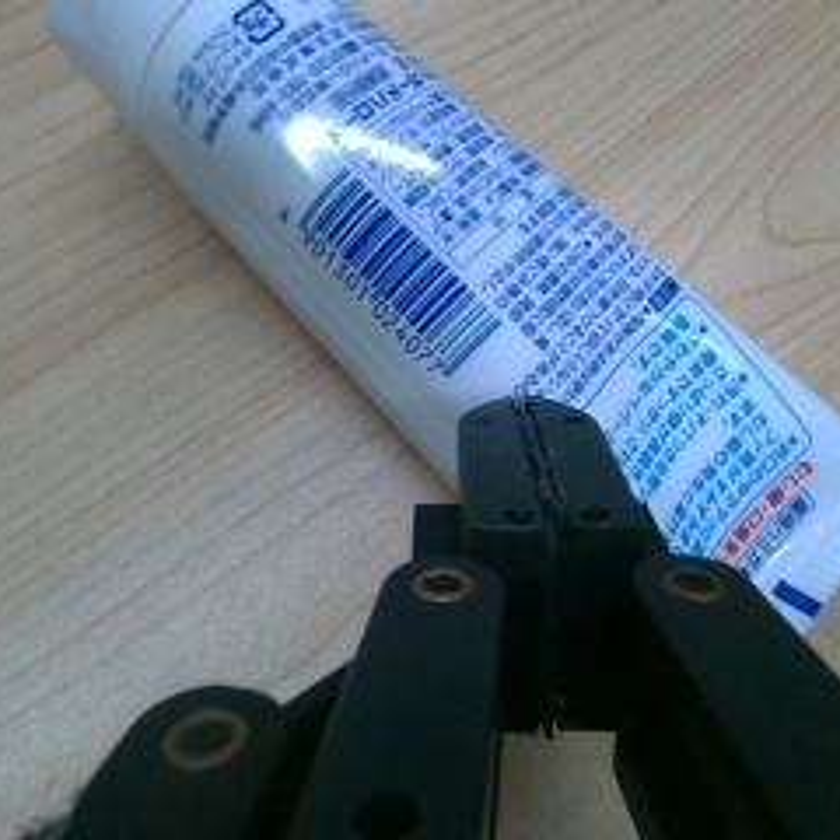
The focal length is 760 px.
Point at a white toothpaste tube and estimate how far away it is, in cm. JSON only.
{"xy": [481, 295], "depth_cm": 10.9}
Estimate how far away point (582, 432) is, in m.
0.09
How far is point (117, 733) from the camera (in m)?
0.11
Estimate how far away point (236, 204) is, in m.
0.12
